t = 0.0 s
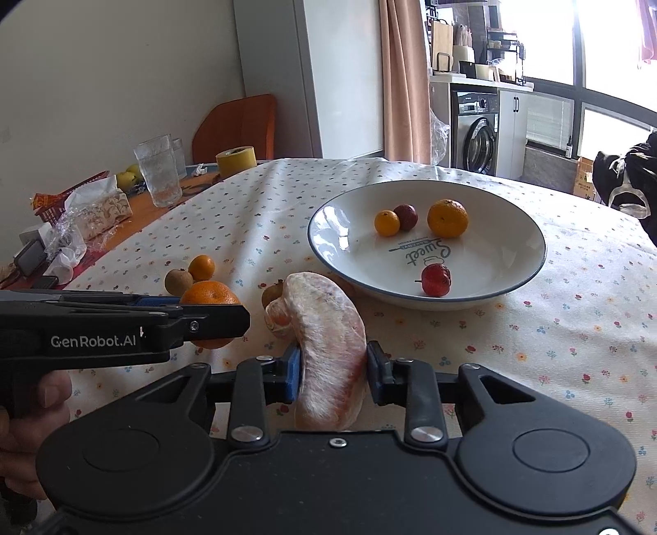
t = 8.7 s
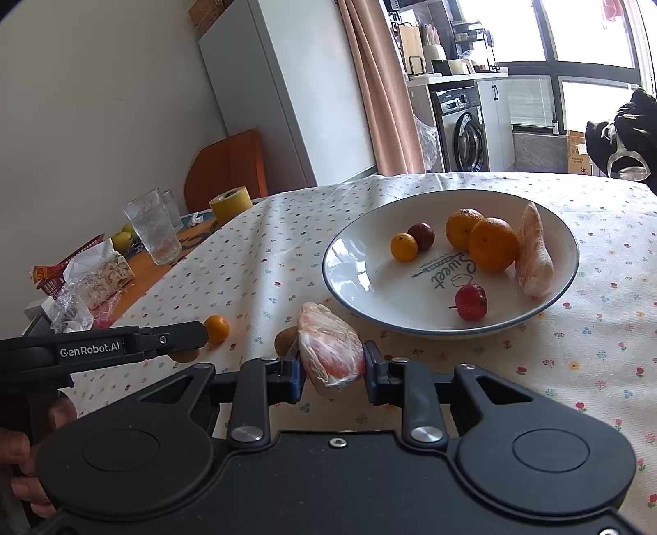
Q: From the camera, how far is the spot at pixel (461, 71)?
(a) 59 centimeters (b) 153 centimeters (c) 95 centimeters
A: b
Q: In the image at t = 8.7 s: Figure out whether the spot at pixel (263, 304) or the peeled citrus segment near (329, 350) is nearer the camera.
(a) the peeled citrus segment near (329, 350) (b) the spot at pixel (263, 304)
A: a
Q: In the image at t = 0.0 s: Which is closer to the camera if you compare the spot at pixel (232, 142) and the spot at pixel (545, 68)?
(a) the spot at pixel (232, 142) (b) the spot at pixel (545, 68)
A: a
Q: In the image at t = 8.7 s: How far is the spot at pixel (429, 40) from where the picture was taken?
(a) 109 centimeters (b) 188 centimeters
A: b
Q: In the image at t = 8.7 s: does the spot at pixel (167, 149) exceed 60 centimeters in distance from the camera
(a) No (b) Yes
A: b
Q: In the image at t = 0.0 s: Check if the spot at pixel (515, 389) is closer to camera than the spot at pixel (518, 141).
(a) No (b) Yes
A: b
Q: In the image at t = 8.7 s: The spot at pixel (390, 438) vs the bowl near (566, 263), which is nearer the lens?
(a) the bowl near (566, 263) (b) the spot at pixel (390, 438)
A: b
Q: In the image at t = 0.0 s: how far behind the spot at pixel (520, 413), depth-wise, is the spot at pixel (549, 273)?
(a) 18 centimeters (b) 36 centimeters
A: a
